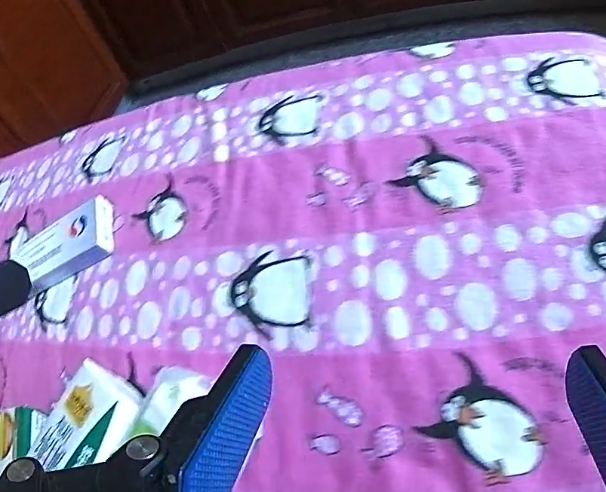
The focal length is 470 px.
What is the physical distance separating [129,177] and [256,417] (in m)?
0.30

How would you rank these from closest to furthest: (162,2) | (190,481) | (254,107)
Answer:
(190,481)
(254,107)
(162,2)

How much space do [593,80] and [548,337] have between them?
183 millimetres

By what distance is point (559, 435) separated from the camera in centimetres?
15.7

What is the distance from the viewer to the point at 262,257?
0.27 m

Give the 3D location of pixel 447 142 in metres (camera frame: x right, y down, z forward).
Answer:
(0.085, -0.062, 0.263)

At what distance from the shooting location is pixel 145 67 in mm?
1400

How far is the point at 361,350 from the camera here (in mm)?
217

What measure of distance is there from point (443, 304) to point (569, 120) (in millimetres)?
140

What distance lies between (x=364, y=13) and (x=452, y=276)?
1169mm

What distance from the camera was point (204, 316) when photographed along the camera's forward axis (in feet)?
0.86

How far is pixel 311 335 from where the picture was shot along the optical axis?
0.758ft

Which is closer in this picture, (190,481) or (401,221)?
(190,481)

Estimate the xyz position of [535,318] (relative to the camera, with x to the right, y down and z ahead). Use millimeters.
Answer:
(103, 34, 190)

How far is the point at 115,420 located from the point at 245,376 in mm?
135

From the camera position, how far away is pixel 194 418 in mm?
90

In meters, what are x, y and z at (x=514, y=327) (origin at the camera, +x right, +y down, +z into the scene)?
(0.094, 0.038, 0.192)

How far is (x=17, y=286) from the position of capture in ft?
0.52

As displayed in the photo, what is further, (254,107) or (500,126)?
(254,107)

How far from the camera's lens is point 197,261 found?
28.6 cm

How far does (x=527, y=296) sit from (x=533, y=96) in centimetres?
14.2

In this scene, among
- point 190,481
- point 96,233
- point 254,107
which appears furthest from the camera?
point 254,107

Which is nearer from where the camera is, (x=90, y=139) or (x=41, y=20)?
(x=90, y=139)
